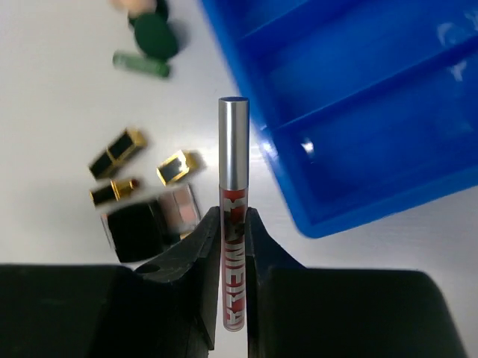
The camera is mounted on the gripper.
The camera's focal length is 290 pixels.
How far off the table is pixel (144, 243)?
2.8 centimetres.
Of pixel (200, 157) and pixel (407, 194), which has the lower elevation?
Pixel (200, 157).
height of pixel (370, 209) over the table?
8.1 centimetres.
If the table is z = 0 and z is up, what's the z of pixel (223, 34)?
8.5 centimetres.
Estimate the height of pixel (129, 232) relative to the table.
2.8 centimetres.
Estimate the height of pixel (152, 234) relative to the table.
2.8 centimetres.
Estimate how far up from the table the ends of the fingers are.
16.3 centimetres.
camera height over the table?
30.3 centimetres.
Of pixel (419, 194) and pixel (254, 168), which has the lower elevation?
Pixel (254, 168).
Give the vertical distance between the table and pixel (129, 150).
1.7 centimetres.
